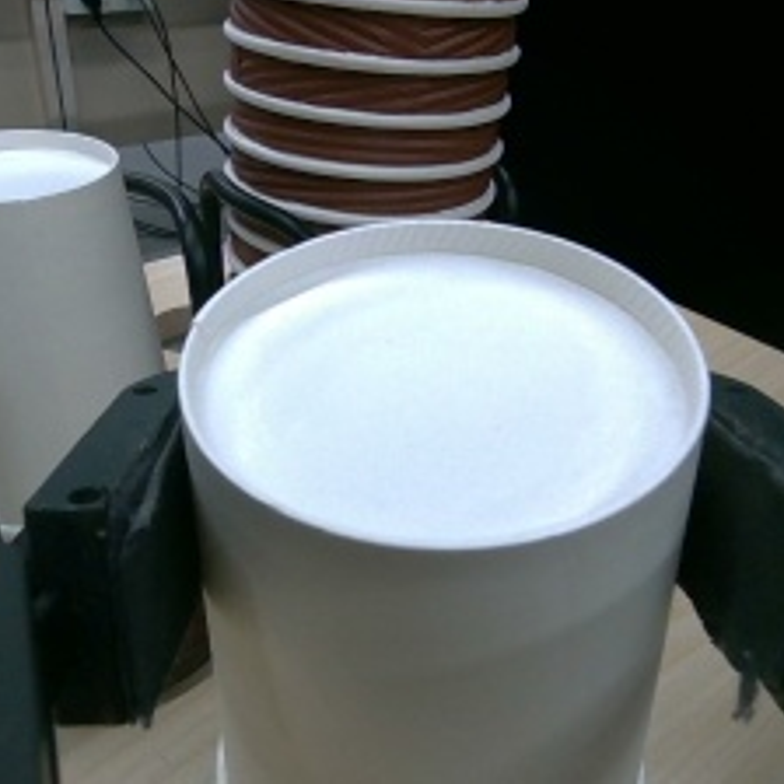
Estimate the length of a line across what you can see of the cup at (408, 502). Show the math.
Real span ≈ 5.0 cm
Endpoints: (197, 502), (687, 502)
Span in pixels = 687 - 197 = 490 px
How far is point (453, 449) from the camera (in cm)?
8.0
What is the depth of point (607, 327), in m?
0.093
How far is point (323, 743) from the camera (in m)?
0.082
